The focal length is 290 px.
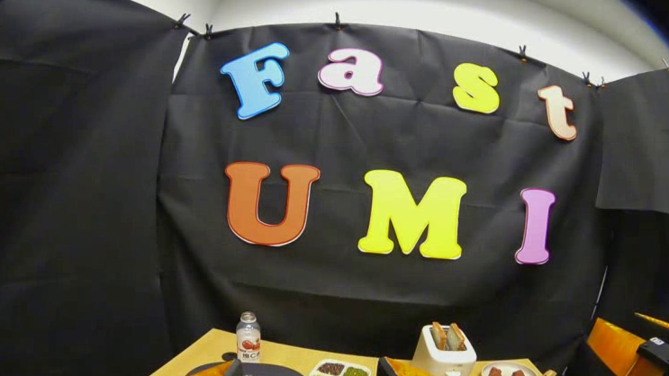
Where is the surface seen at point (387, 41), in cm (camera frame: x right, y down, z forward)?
(21.1, -66.7, 98.9)

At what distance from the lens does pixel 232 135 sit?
958 millimetres

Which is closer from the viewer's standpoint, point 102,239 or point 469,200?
point 102,239

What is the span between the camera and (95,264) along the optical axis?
2.012 ft

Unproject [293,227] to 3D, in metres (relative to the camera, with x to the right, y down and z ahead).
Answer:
(-0.129, 0.141, 0.902)

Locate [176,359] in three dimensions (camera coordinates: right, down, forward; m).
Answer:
(-0.411, 0.481, 0.527)

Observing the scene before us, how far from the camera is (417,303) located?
2.715 feet

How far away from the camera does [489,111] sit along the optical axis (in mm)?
910

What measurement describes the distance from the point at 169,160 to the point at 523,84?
55.45 inches

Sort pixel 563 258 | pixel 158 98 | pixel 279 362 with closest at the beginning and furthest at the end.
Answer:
pixel 279 362
pixel 563 258
pixel 158 98

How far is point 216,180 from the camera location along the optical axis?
934mm

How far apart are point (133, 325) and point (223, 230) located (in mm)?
513

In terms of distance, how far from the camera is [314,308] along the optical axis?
0.827 meters

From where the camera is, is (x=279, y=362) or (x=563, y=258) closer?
(x=279, y=362)

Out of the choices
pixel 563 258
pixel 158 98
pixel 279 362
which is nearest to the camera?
pixel 279 362

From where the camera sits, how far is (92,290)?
0.580 metres

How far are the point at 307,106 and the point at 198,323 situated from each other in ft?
3.171

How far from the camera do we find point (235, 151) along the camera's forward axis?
0.948 m

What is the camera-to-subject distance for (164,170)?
0.908 meters

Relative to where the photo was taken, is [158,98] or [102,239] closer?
[102,239]

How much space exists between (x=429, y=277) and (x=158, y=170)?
103.1cm

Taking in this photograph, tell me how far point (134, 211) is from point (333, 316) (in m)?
0.769

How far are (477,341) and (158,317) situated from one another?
114.3cm
